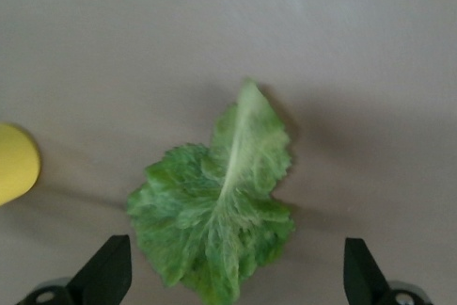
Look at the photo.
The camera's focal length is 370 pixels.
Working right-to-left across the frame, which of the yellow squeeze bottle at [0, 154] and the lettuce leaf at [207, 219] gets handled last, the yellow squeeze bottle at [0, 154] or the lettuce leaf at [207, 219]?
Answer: the yellow squeeze bottle
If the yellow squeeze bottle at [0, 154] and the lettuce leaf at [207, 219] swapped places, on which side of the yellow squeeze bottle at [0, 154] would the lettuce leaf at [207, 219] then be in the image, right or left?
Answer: left
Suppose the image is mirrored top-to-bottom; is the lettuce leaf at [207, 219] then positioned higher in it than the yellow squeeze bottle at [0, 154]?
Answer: yes
